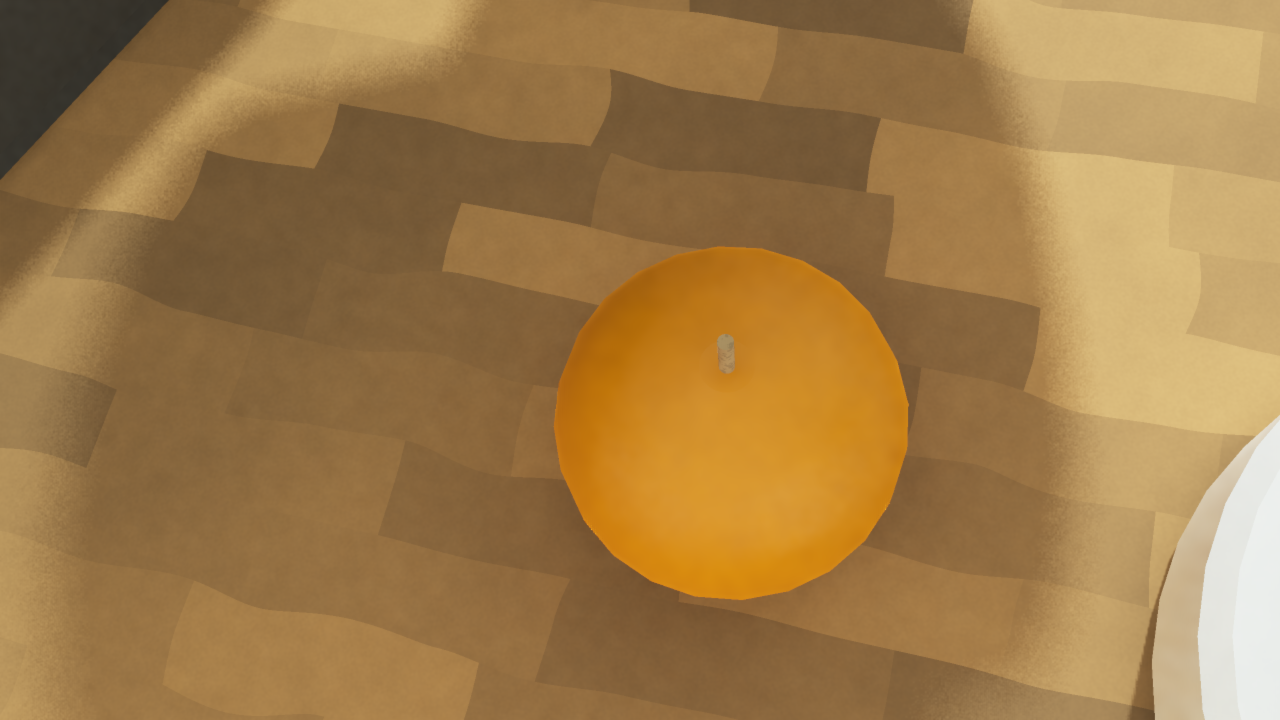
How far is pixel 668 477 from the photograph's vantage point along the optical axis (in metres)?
0.213

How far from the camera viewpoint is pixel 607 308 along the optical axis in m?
0.229

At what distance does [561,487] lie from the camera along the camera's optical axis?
0.873 ft

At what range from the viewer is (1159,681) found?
0.779ft

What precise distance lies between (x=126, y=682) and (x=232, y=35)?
0.463ft

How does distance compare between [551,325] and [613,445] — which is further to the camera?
[551,325]

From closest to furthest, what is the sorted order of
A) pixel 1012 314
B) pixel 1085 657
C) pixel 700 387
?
1. pixel 700 387
2. pixel 1085 657
3. pixel 1012 314

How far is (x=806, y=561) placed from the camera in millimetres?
222

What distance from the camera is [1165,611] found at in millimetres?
240

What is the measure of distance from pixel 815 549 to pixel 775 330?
0.035 meters

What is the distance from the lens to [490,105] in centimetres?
29.7

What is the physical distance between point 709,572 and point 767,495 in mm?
18

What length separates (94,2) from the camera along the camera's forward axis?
0.289m

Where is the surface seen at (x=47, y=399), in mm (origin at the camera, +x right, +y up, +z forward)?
(-120, -8, 281)

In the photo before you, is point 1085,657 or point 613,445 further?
point 1085,657

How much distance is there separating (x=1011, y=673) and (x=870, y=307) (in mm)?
74

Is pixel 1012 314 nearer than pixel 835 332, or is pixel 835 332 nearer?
pixel 835 332

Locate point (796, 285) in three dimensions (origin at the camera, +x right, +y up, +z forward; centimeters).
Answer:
(2.5, 1.2, 22.3)

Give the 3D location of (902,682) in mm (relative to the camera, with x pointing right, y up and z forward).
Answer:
(47, -58, 249)

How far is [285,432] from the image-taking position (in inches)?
10.81

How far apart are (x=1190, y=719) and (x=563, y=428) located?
0.360 ft

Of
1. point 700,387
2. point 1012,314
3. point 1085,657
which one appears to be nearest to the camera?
point 700,387
